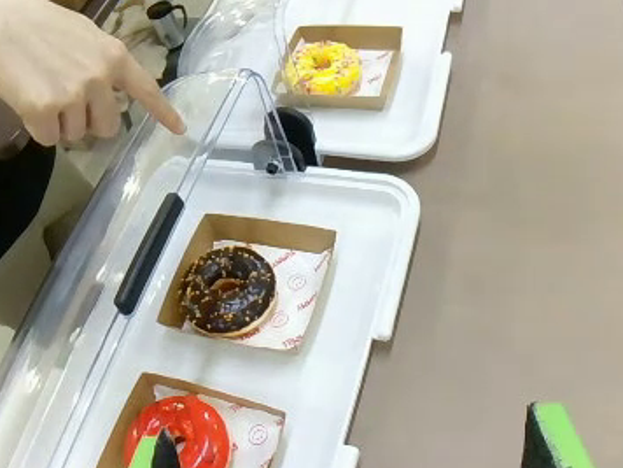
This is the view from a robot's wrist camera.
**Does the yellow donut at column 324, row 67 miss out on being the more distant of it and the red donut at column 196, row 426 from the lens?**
no

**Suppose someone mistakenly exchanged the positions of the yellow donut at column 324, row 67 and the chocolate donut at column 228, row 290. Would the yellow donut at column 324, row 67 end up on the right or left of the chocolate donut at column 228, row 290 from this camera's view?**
left

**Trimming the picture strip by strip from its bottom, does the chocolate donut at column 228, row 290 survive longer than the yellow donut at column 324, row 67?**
no

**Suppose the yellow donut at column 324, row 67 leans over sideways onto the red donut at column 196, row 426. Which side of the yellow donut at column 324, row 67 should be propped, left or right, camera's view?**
left

